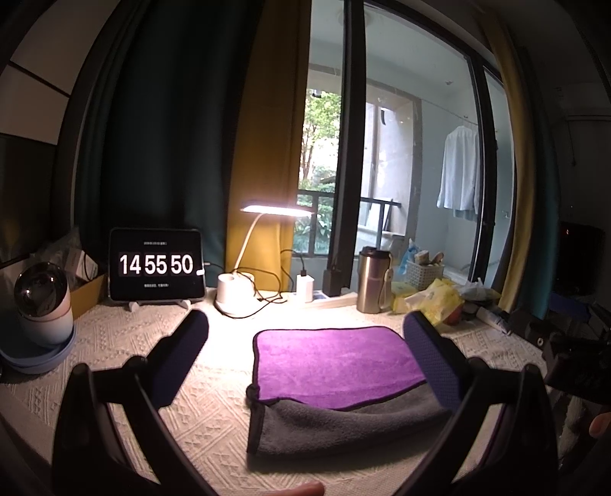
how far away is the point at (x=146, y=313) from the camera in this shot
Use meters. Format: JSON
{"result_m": 0.422}

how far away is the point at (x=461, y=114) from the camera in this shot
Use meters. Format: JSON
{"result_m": 1.846}

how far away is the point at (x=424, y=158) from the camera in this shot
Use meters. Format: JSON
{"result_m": 2.214}

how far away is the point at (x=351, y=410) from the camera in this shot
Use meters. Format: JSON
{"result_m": 0.248}

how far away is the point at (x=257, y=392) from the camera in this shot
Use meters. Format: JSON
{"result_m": 0.271}

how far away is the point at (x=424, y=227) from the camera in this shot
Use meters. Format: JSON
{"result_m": 2.372}

